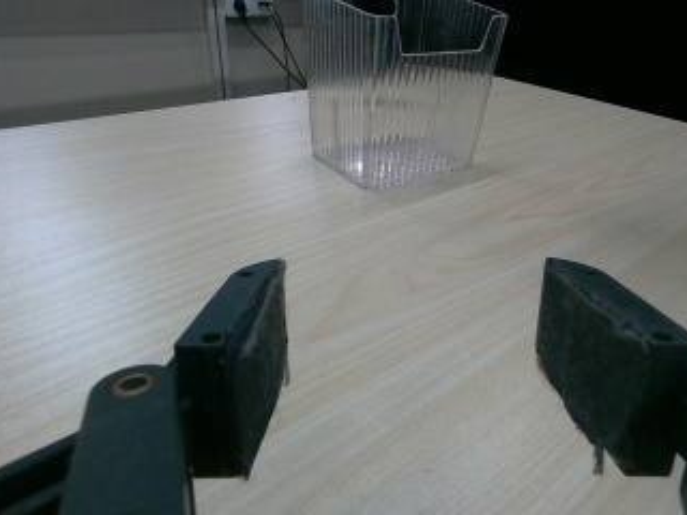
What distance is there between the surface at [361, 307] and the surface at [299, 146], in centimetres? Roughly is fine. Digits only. 21
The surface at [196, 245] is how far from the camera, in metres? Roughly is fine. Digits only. 0.25
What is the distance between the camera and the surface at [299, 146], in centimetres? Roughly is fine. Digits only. 38
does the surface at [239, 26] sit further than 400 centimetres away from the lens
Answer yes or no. no
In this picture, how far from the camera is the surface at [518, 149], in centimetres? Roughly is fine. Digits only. 39
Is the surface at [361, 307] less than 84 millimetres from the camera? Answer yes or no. no
